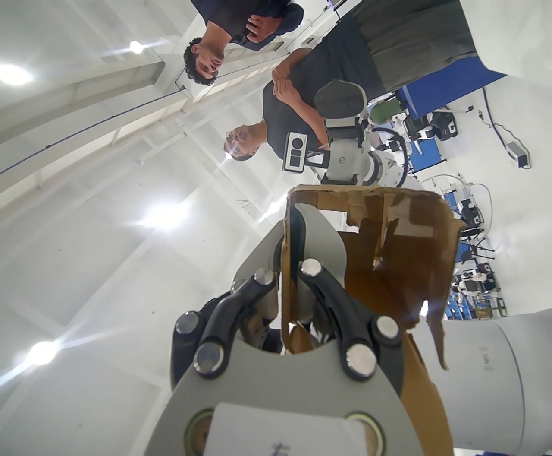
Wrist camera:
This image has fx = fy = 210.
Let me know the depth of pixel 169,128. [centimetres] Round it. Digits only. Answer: 409
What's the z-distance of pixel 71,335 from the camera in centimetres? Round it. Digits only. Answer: 264
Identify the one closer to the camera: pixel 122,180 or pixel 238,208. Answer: pixel 122,180
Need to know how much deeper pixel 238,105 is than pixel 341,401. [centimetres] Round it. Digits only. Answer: 509
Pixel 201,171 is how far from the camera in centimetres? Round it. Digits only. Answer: 422
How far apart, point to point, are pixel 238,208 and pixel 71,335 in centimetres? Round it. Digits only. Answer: 340
